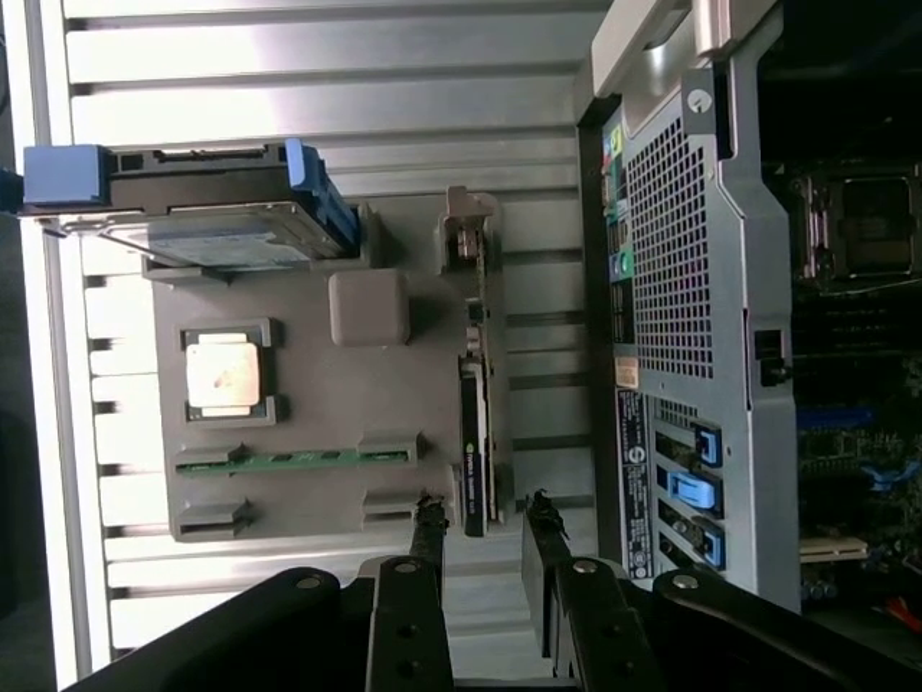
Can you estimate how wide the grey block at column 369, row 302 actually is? roughly 1.2 inches
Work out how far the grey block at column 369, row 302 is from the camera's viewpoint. roughly 8.5 inches
